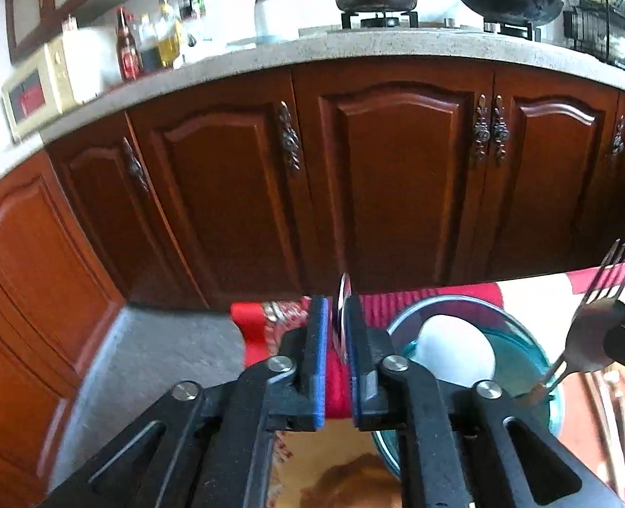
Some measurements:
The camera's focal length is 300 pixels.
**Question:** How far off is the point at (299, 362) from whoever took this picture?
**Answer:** 8.6 cm

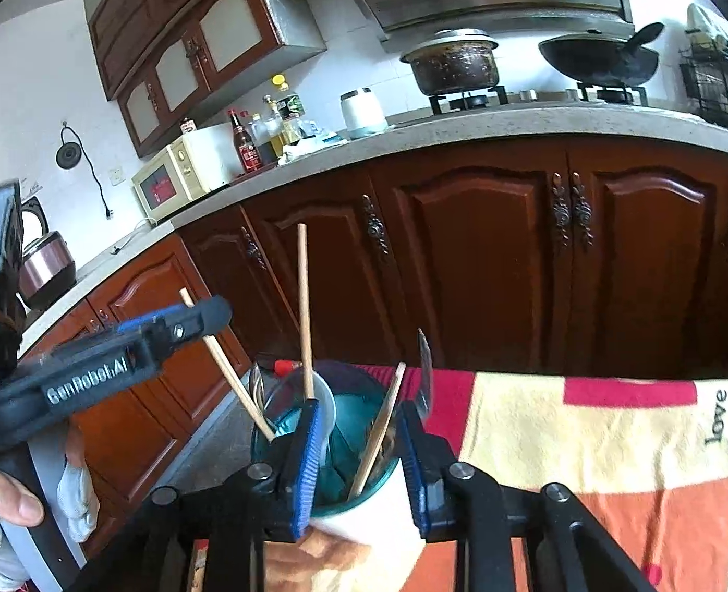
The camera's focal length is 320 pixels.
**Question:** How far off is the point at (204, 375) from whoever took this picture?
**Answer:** 114.1 cm

